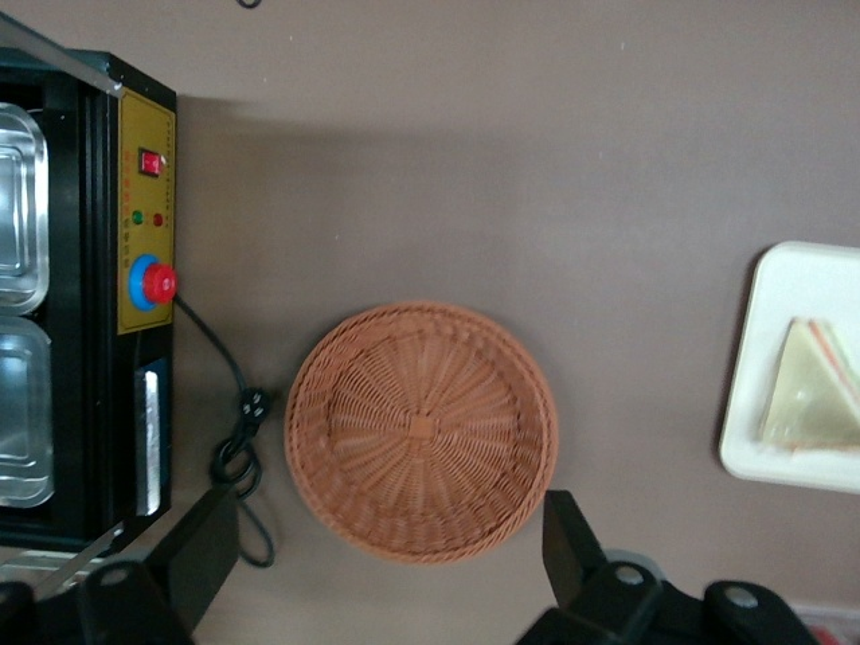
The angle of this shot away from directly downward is 8 deg.
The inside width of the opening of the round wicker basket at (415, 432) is 27.5cm.
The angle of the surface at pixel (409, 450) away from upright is 88 deg.
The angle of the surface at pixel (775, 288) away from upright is 89 deg.
